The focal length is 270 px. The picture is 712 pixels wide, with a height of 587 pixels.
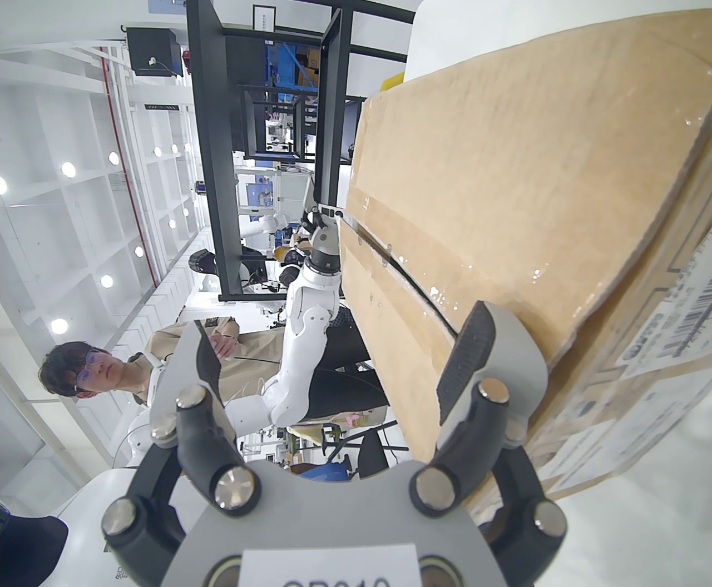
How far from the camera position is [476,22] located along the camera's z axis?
0.32 metres

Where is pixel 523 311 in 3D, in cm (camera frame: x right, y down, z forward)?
(6.2, 0.7, 9.2)

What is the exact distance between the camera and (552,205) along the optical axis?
0.08m

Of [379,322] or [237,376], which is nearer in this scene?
[379,322]

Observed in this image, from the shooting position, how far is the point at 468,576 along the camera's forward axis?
4.4 centimetres

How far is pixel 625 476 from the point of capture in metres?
0.18

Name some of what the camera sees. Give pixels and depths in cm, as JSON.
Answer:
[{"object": "box", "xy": [502, 195], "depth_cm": 10.1}]

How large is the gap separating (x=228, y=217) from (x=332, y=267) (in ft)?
1.76

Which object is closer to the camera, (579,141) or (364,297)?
(579,141)

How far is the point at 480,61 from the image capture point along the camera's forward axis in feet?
0.36

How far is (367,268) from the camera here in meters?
0.25

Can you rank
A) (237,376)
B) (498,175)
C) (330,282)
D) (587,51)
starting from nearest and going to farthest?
(587,51)
(498,175)
(330,282)
(237,376)

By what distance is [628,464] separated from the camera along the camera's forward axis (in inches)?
6.84

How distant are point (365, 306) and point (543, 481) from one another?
181 mm

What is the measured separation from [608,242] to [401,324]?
0.422 ft

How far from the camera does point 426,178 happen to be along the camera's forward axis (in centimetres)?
15.2

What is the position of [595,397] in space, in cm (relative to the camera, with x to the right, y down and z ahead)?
(9.5, 4.0, 9.6)

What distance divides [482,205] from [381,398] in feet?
3.07
